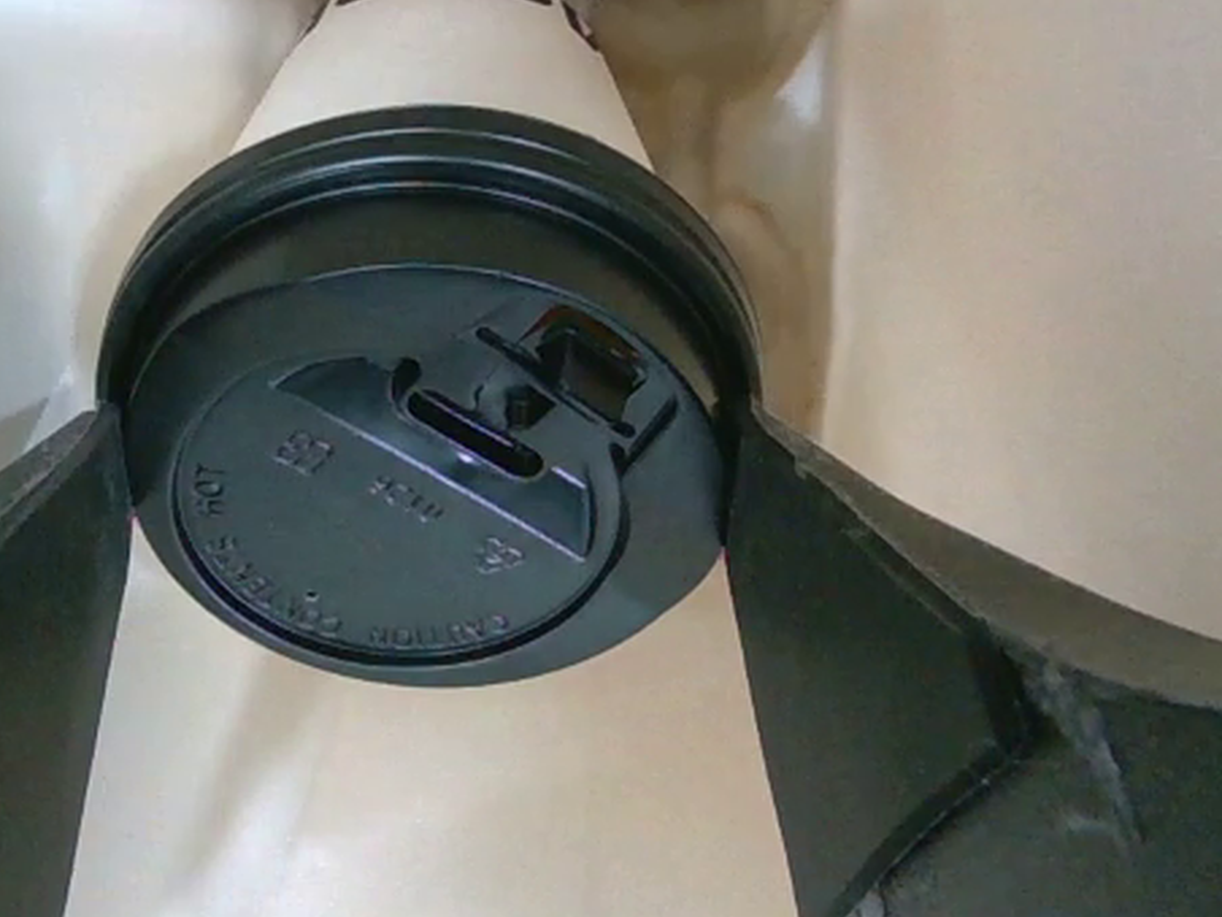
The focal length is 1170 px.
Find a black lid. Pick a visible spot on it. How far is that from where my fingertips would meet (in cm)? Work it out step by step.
Where the fingertips would meet: at (430, 436), depth ≈ 15.0 cm
Black lid: at (428, 355), depth ≈ 13.4 cm
Ahead = object depth − fingertip depth = 13.4 − 15.0 = -1.6 cm
Right of the fingertips ≈ 0.0 cm
Down from the fingertips ≈ -1.1 cm
Total distance = √(ahead² + right² + down²) = √((-1.6)² + 0.0² + (-1.1)²) = 1.9 cm
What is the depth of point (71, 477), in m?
0.120
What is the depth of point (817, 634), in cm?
11.1
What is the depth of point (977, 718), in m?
0.078
